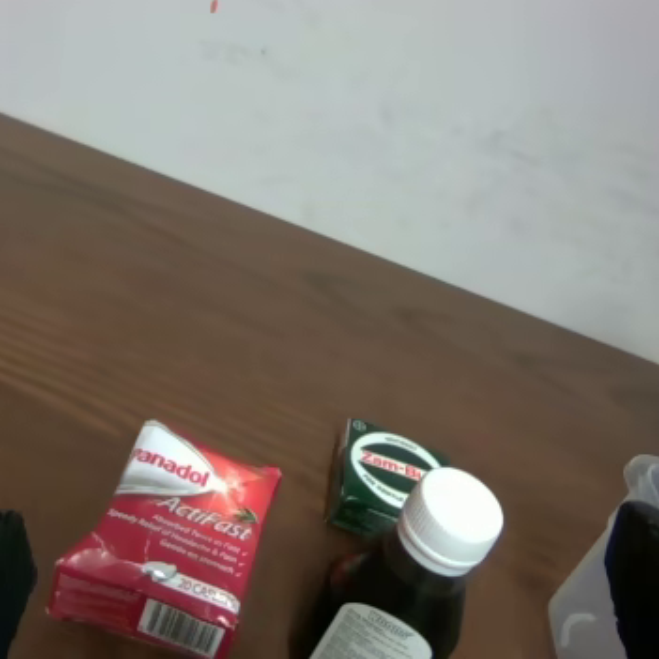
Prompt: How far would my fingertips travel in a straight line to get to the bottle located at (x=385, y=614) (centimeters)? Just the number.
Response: 13.3

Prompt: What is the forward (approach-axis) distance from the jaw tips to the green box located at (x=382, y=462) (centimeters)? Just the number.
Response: 19.5

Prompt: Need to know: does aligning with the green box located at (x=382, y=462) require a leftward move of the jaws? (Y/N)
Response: N

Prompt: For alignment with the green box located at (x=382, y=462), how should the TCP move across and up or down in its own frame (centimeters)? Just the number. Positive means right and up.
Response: [4.2, -14.3]

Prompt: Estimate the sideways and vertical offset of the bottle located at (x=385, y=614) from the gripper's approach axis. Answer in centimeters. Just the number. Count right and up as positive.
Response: [2.8, -10.8]

